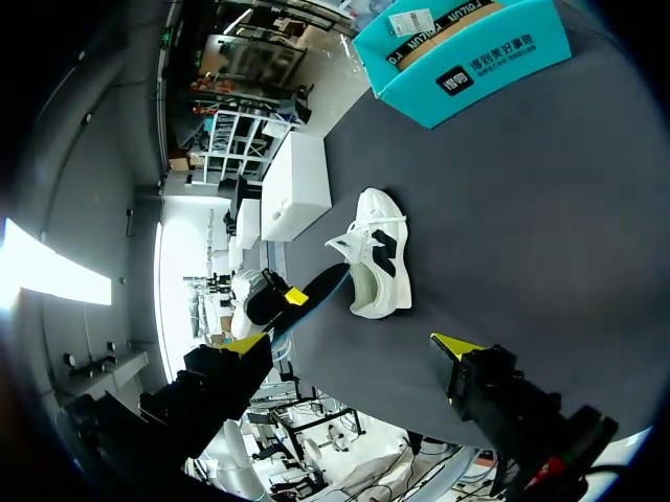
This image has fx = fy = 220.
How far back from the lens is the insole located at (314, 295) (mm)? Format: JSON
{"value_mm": 380}
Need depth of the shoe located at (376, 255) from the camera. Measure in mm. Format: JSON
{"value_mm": 423}
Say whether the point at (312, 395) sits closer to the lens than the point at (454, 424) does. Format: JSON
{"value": false}
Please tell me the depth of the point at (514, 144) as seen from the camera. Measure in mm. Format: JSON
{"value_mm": 253}
